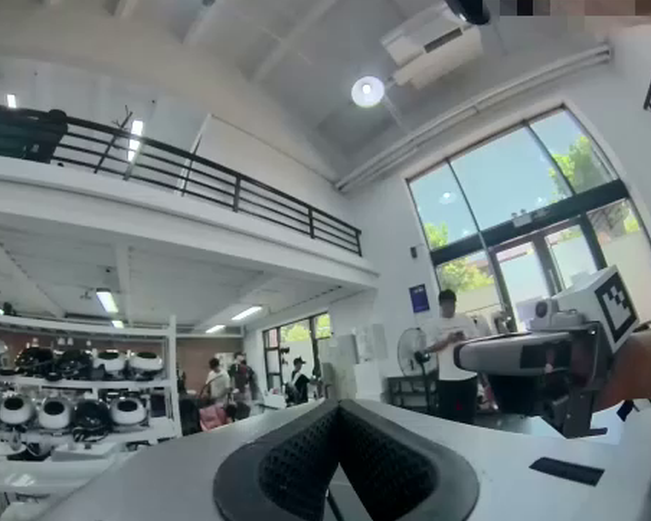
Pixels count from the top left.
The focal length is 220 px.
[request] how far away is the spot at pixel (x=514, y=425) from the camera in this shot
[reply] Along the camera's viewing axis, the spot at pixel (x=514, y=425) is 185.3 centimetres out.
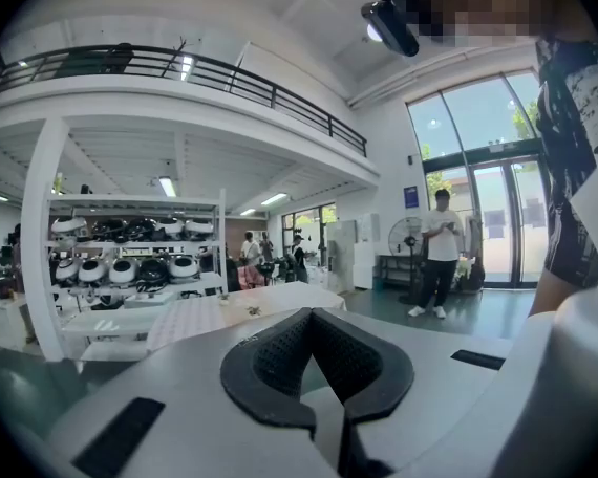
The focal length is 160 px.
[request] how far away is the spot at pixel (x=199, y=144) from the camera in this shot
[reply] Along the camera's viewing axis, the spot at pixel (x=199, y=144) is 204.5 centimetres out.
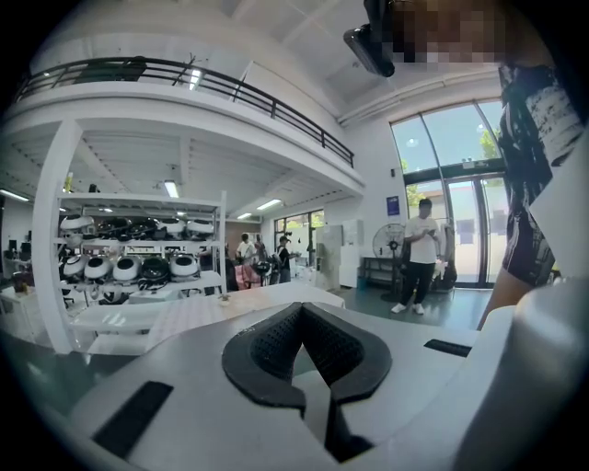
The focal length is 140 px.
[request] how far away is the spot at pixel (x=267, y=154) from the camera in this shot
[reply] Along the camera's viewing axis, the spot at pixel (x=267, y=154) is 179.9 centimetres out.
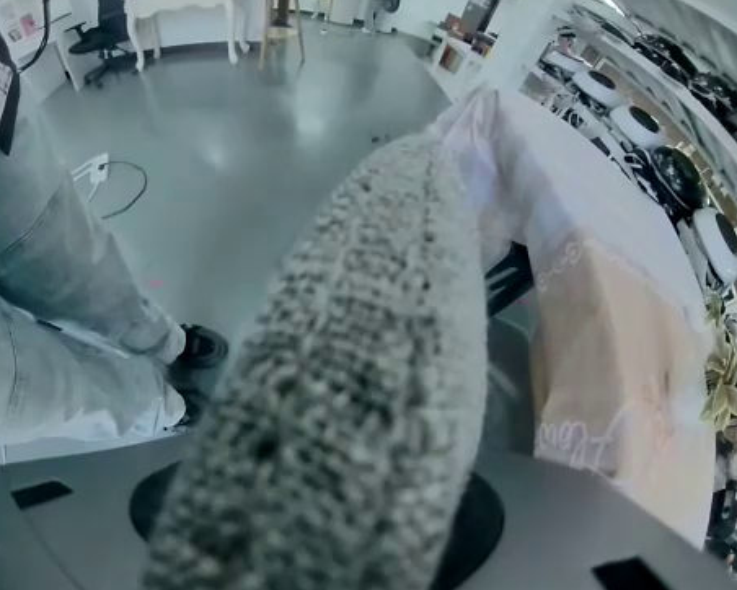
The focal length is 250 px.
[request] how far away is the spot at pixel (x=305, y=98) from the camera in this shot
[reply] Along the camera's viewing axis, the spot at pixel (x=305, y=98) is 144.5 centimetres out.
